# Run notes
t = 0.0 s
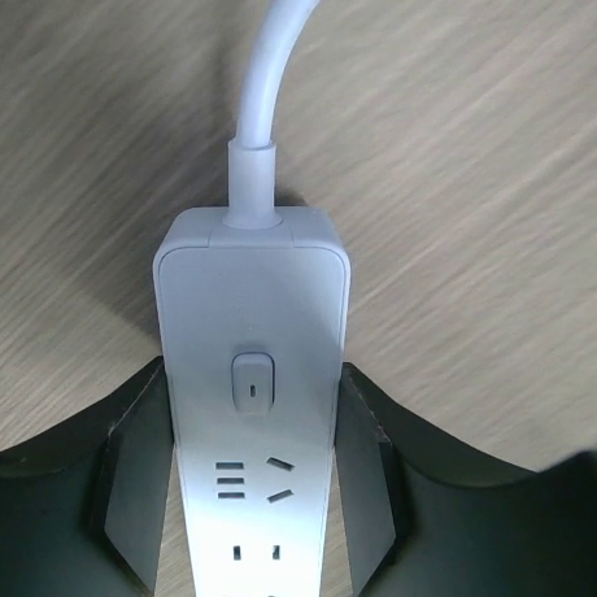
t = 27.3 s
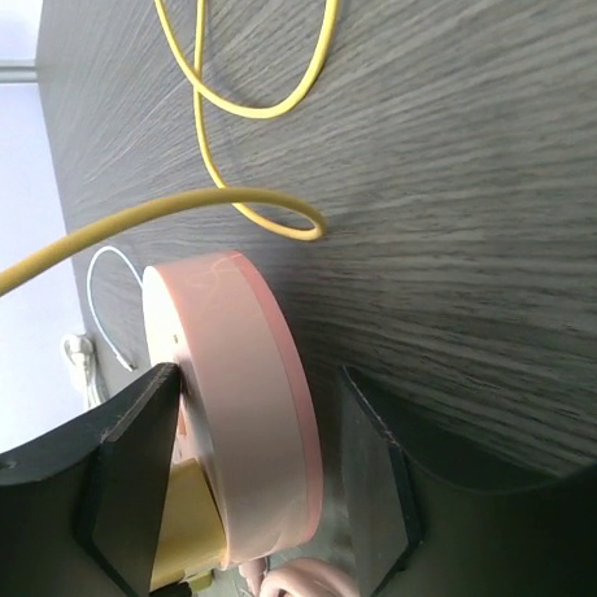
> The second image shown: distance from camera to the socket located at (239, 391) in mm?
122
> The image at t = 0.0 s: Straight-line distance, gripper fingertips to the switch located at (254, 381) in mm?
25
